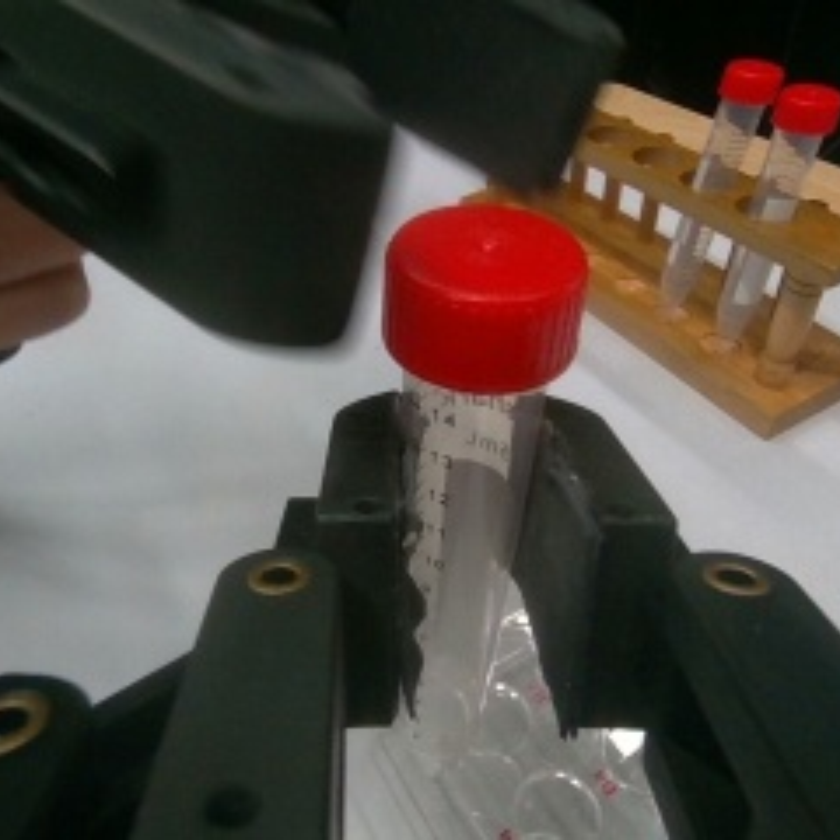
Query: the red cap at (x=488, y=267), width
Result: approx. 1.6 cm
